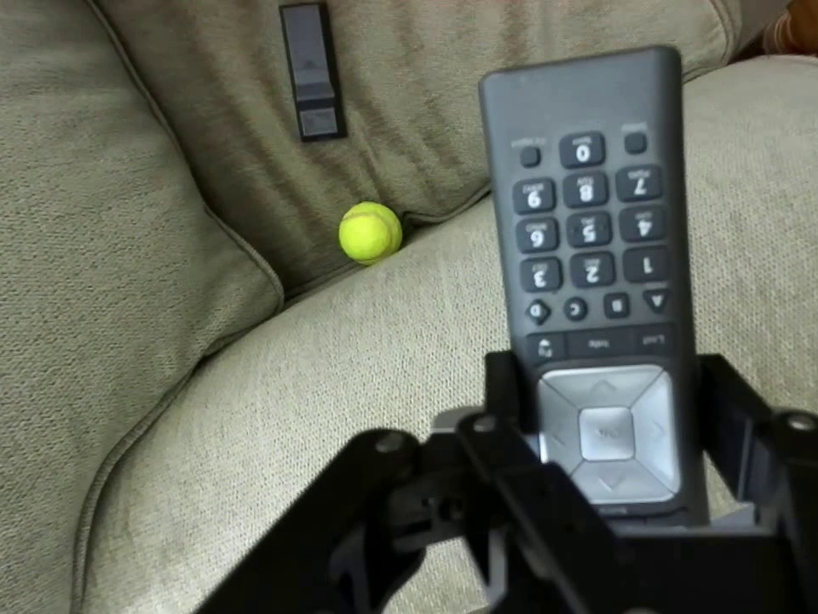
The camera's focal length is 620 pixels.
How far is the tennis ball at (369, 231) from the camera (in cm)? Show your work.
Actual size ≈ 6.5 cm
Edge pixels: (340, 246), (398, 217)
Apparent size = √((398 - 340)² + (246 - 217)²) = 65 px
Depth = focal length · actual size / apparent size = 620 · 6.5 / 65 = 62.0 cm
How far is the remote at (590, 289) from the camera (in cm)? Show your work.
Actual size ≈ 4.3 cm
Edge pixels: (506, 295), (689, 284)
Apparent size = √((689 - 506)² + (295 - 284)²) = 183 px
Depth = focal length · actual size / apparent size = 620 · 4.3 / 183 = 14.6 cm
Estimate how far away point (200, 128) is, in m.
0.624
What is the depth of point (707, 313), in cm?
38.6
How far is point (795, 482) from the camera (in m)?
0.098
